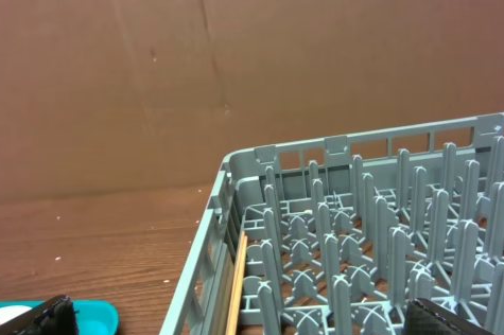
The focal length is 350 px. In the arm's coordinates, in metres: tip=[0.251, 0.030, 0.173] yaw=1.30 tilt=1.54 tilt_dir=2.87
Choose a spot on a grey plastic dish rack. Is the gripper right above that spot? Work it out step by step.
Grey plastic dish rack: at (340, 306)
Spot straight below the gripper: below the picture
Error right in the picture: about 0.052 m
Error up in the picture: about 0.117 m
Picture right, in the arm's axes = (cos(yaw), sin(yaw)) = (cos(1.30), sin(1.30)) = (0.267, 0.964)
Picture up, in the arm's axes = (-sin(yaw), cos(yaw)) = (-0.964, 0.267)
Move = error right * picture right + error up * picture up = 0.052 * (0.267, 0.964) + 0.117 * (-0.964, 0.267) = (-0.099, 0.081) m
New position = tip + move = (0.251, 0.030) + (-0.099, 0.081) = (0.152, 0.111) m
Length of the move = sqrt((-0.099)^2 + 0.081^2) = 0.128 m
Lined up (within 0.02 m)? 0.128 >= 0.02, so no
